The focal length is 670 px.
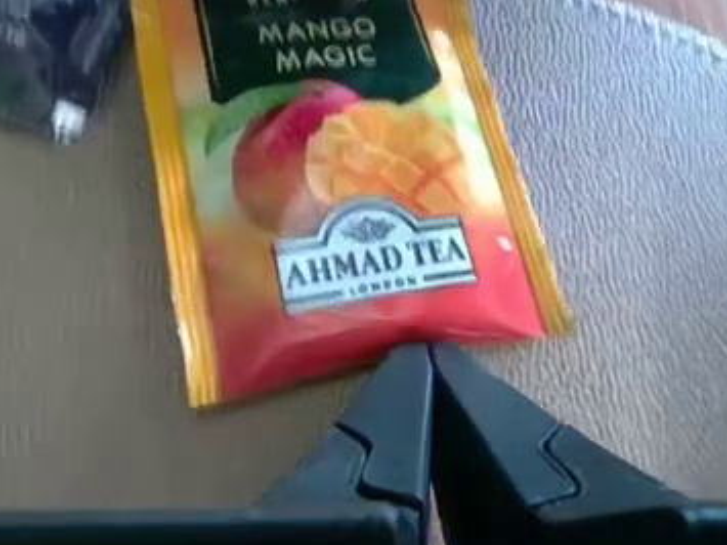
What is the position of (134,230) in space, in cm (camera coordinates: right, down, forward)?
(-3.6, -0.7, 10.5)

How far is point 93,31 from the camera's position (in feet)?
0.36

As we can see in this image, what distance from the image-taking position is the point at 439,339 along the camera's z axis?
103 mm

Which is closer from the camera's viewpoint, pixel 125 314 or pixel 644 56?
pixel 125 314

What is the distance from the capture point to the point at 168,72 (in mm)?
109

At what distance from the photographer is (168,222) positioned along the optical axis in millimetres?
102

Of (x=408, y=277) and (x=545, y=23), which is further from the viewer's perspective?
(x=545, y=23)

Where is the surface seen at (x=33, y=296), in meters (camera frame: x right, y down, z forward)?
(-0.049, 0.003, 0.100)

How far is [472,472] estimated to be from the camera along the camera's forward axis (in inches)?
2.98

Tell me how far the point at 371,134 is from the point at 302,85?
0.047ft

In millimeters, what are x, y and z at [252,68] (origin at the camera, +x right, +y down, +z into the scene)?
(-18, -34, 110)

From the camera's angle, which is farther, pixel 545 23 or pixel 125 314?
pixel 545 23

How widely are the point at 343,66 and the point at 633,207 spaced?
5.8cm

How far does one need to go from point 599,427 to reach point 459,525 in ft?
0.12

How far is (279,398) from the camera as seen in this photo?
101mm

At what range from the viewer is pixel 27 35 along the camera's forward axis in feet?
0.35

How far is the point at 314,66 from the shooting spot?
11.2cm

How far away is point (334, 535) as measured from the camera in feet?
0.11

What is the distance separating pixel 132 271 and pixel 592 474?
7.2cm

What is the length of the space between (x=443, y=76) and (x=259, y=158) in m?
0.04

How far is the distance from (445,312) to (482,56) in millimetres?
53
